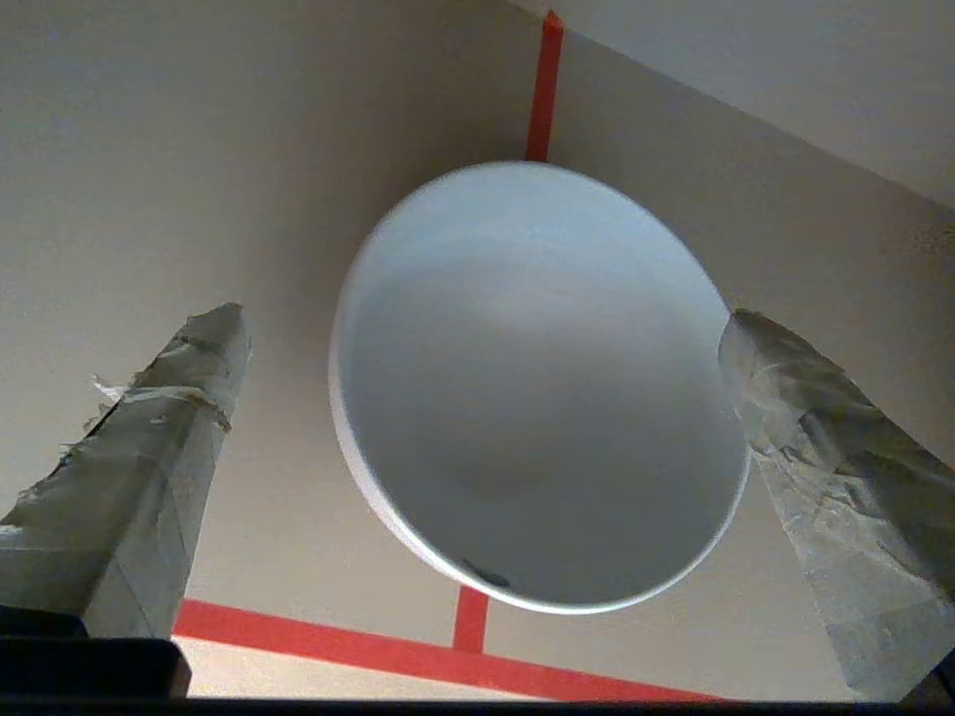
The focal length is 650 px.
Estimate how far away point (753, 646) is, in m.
0.223
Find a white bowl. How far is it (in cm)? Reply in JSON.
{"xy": [540, 434], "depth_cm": 19.4}
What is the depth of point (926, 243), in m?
0.317
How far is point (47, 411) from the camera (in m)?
0.170
